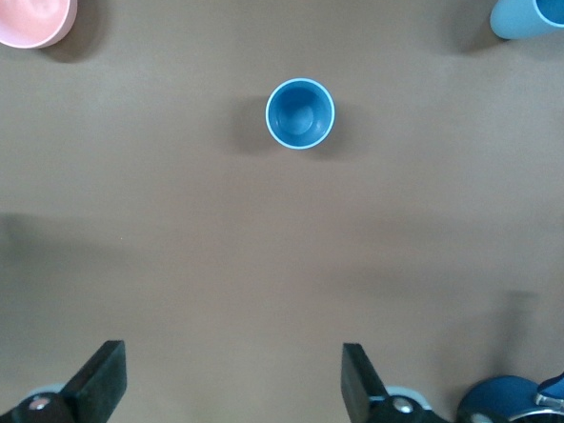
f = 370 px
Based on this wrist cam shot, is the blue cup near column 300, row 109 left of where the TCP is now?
No

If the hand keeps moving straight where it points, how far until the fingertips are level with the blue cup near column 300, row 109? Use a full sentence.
To be level with the blue cup near column 300, row 109, the gripper must still advance 0.376 m.

